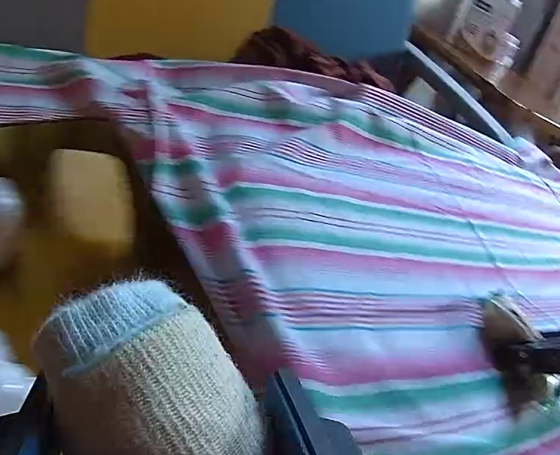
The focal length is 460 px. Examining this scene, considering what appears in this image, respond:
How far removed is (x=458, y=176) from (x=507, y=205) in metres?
0.082

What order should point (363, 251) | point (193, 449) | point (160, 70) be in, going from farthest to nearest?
point (160, 70)
point (363, 251)
point (193, 449)

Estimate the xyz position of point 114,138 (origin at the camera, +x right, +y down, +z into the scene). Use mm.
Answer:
(-99, -56, 267)

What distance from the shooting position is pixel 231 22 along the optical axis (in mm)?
907

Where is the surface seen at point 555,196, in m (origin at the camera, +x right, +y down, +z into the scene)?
(0.474, -0.056, 0.686)

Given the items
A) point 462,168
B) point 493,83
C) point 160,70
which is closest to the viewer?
point 160,70

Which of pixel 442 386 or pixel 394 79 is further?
pixel 394 79

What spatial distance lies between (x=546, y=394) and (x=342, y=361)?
190 mm

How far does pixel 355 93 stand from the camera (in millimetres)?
563

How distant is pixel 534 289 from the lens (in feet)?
1.426

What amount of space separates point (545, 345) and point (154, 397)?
28.1cm

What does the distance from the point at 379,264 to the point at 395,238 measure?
0.156 feet

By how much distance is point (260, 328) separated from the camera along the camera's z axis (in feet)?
0.828

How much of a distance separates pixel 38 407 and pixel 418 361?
255 millimetres

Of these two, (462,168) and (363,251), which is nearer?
(363,251)

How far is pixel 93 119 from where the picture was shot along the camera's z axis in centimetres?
27.0

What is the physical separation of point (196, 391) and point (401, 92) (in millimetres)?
1514

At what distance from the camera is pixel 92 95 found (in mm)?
370

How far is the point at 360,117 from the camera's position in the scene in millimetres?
504

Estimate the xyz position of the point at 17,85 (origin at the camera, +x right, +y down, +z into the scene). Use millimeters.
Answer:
(-238, -139, 369)

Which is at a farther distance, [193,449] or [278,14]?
[278,14]

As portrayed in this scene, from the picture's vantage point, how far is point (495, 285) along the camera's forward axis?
406mm

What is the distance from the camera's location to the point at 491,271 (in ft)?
1.383
